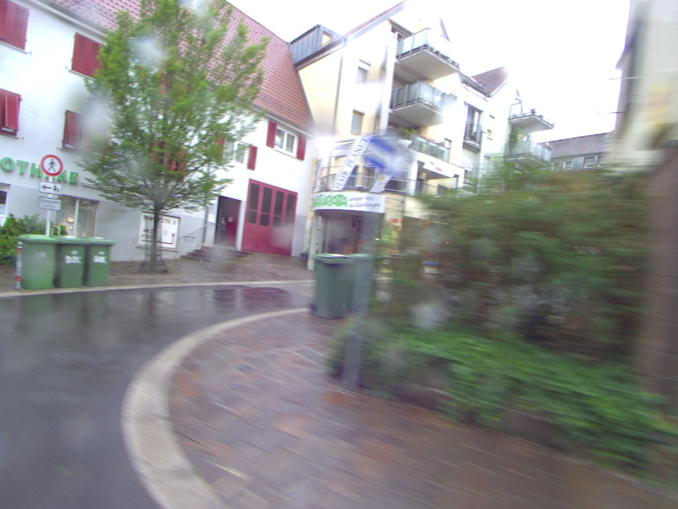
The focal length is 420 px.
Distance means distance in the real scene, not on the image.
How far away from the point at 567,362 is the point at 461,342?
921mm

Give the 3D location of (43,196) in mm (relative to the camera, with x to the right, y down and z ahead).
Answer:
(-9810, -1848, 13388)

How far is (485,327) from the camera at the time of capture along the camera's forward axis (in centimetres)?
457

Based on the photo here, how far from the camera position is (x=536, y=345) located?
481cm

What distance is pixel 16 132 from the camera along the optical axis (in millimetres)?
12661

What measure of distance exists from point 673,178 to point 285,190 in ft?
65.8

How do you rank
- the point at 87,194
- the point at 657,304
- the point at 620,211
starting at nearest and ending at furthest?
the point at 657,304, the point at 620,211, the point at 87,194

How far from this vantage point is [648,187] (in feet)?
13.7

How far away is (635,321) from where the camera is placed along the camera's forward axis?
3.86 meters

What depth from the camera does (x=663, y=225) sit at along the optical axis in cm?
365

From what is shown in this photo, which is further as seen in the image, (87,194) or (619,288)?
(87,194)

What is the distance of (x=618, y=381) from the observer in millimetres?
3673

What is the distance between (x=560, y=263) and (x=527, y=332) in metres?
1.26

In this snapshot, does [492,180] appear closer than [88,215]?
Yes

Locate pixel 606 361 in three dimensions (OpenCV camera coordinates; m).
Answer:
(2.46, 0.96, 4.00)

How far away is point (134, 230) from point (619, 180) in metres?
15.6

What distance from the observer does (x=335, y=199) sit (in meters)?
17.6

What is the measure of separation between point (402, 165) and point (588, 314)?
2251 mm

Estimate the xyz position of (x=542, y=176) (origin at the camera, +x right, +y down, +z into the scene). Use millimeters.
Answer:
(1994, -737, 4263)

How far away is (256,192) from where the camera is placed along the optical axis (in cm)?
2087

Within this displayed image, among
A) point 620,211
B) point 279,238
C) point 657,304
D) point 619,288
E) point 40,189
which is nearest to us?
point 657,304

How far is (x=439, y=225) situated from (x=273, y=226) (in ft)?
58.7

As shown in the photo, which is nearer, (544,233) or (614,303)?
(544,233)
